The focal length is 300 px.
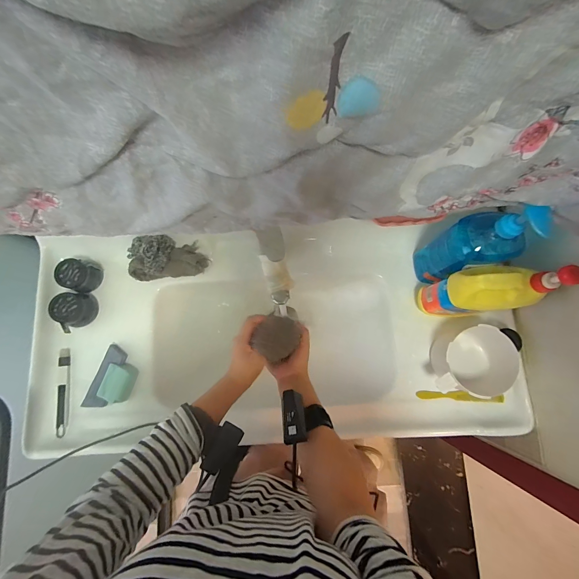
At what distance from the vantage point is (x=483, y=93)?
0.183 metres

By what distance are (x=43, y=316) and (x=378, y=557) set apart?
73.6 centimetres

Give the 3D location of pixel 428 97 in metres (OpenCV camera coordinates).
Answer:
(0.087, -0.120, 0.187)

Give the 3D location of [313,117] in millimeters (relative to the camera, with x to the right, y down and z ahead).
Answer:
(16, -111, 193)

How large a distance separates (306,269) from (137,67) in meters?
0.585

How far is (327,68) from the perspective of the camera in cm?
16.5

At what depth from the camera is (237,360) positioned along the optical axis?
0.493 m

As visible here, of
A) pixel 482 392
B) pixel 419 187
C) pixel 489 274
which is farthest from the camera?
pixel 482 392

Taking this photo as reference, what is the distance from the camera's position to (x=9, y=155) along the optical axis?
22.6 cm

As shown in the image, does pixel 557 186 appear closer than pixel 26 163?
No

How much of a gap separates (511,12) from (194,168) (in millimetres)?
223

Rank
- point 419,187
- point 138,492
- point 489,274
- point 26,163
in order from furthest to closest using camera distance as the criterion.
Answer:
point 489,274, point 138,492, point 419,187, point 26,163

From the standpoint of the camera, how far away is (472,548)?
1.248 meters

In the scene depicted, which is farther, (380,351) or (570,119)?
(380,351)

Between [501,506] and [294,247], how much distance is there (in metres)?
1.622

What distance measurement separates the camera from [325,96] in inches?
7.17

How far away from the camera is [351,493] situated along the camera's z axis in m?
0.380

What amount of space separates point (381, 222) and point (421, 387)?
1.207 ft

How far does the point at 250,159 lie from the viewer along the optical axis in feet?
0.771

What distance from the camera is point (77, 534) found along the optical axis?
0.289 m

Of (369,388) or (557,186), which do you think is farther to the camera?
(369,388)

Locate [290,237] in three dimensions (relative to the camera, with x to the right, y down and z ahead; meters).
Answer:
(0.002, -0.123, 0.706)

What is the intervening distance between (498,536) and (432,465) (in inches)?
21.12
